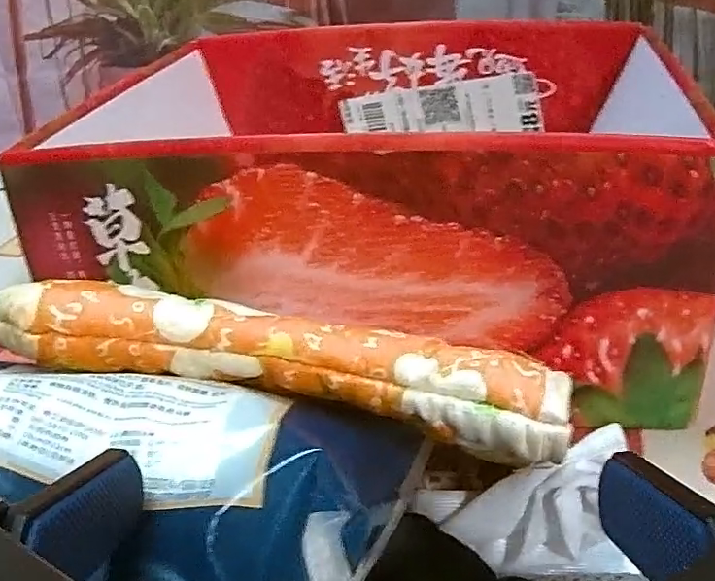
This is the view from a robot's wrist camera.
What depth would a depth sensor at the camera report for the spot at pixel column 155, row 92 (centimeters)? Answer: 42.3 cm.
30 cm — is the spot at pixel column 379, row 1 closer than that to the camera? Reply YES or NO. Answer: NO.
Could you estimate how far the spot at pixel column 197, row 348 is from the camera (centimeters)? Answer: 18.1 cm.
Which is the far one, the spot at pixel column 142, row 19 or the spot at pixel column 83, row 337? Answer: The spot at pixel column 142, row 19.
please estimate depth for the spot at pixel column 538, row 495
(in centimeters) Answer: 21.5 cm.
Find the distance between the spot at pixel column 362, row 472 and the camera. (in centimeters) Answer: 14.7 cm.
Between the spot at pixel column 83, row 337 and the spot at pixel column 379, row 1, how far is it (centimeters)? Answer: 56.6 cm.
